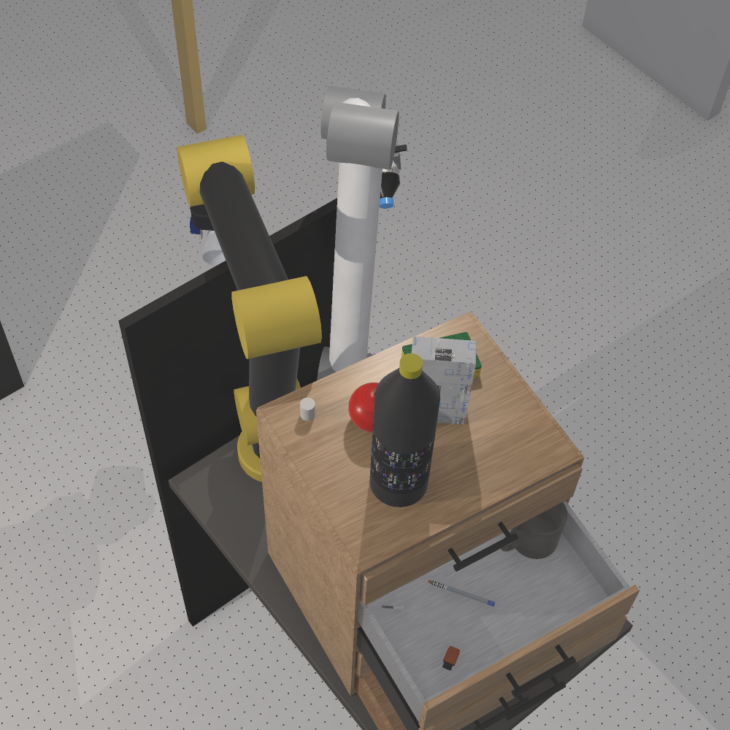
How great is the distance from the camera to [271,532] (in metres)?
2.157

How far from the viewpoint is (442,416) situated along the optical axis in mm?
1839

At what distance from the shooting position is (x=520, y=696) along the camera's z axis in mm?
2065

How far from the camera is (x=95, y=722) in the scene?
283.9 centimetres

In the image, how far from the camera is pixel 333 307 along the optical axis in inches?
87.07

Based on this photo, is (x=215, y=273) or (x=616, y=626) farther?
(x=215, y=273)

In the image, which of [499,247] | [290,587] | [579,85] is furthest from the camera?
[579,85]

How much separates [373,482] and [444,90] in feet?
8.671

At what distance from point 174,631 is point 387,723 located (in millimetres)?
1099

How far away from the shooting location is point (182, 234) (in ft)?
12.215

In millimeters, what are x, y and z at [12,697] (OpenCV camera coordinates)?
(-850, 801, 2867)

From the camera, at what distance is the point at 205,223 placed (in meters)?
2.305

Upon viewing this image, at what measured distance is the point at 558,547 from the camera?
6.407 ft

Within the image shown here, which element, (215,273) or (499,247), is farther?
(499,247)

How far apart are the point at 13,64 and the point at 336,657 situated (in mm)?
2842

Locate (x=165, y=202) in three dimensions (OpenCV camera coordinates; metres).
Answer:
(-0.637, -0.518, 3.798)

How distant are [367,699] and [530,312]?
1771mm
